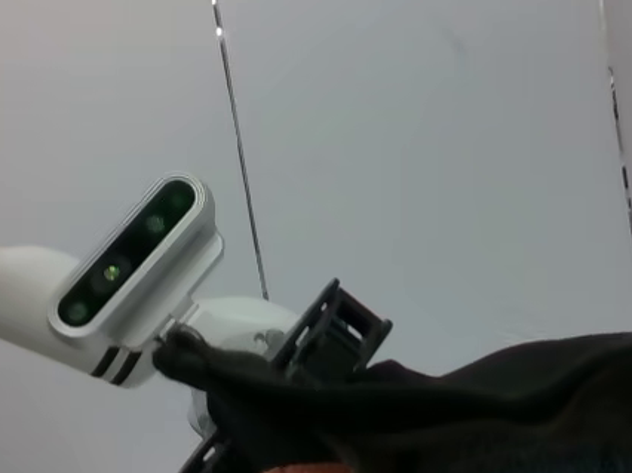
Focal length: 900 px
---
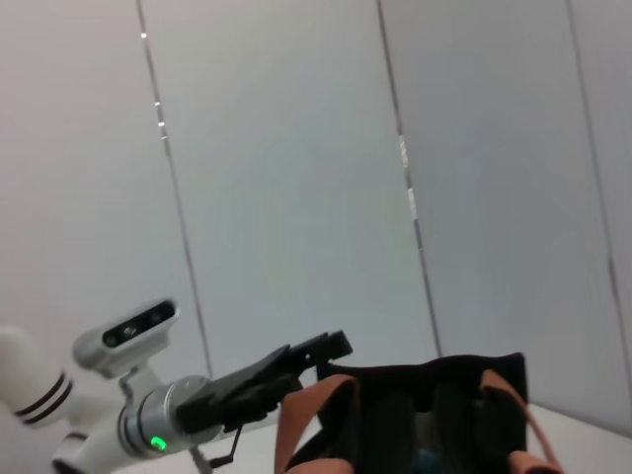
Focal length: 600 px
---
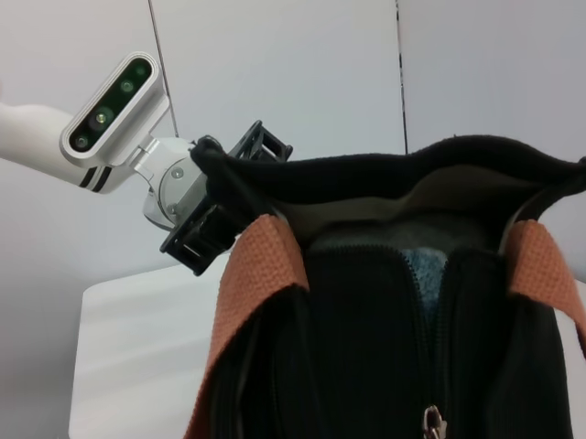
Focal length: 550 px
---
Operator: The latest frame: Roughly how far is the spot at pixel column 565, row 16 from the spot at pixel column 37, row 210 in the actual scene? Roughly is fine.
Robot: 30 inches.
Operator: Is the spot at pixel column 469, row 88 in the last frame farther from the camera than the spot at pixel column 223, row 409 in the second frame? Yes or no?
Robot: Yes.
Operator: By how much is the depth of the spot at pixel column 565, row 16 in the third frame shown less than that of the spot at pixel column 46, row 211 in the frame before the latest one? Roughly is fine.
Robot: 7 inches.
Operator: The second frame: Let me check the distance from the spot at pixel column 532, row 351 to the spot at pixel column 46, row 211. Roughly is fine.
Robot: 28 inches.
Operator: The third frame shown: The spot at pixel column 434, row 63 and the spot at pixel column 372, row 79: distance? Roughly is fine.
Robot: 4 inches.
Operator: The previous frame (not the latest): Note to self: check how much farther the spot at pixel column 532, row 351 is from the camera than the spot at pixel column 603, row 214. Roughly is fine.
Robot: 6 inches.
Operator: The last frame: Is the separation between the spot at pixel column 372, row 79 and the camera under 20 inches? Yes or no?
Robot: No.
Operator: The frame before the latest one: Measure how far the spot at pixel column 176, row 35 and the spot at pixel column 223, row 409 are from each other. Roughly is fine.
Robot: 24 inches.
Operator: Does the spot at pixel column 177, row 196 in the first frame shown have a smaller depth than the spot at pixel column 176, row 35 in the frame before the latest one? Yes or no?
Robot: Yes.
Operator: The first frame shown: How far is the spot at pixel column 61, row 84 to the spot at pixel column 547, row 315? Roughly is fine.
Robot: 21 inches.
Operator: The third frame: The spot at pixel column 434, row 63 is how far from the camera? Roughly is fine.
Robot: 35 inches.
